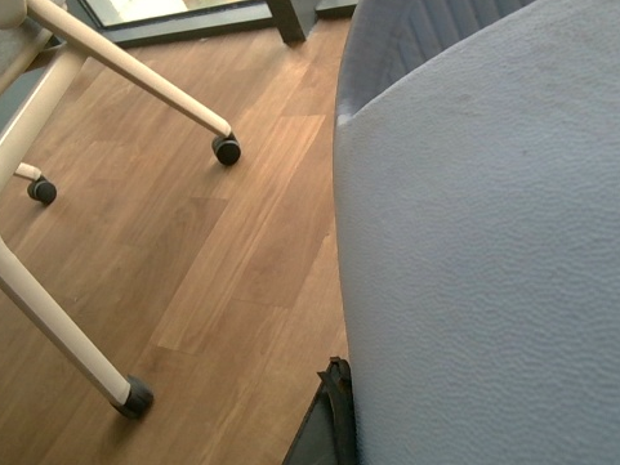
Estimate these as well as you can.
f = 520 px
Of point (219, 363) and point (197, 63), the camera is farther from point (197, 63).
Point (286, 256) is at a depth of 845 mm.
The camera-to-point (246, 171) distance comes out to 1026 mm.
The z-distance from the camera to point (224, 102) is 1219 mm.
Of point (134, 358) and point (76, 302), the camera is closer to point (134, 358).
